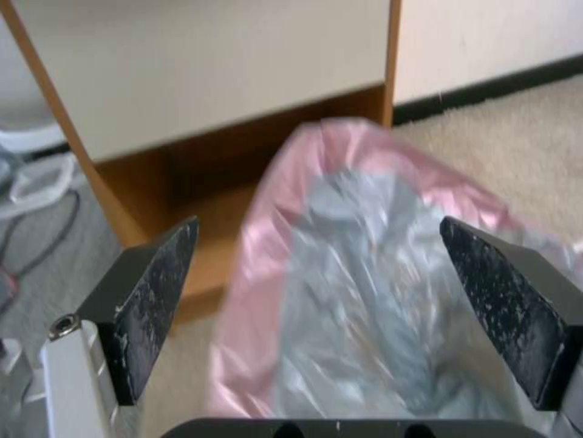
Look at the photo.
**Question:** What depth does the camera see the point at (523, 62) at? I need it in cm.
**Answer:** 84.1 cm

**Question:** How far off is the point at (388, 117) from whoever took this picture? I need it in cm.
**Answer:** 40.2 cm

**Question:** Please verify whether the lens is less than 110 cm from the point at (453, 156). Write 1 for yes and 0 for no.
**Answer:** 1

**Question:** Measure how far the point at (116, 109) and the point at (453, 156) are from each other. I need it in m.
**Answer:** 0.743 m

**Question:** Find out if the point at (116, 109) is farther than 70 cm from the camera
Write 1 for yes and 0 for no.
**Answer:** 0

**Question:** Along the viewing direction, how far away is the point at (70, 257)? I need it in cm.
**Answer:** 66.9 cm

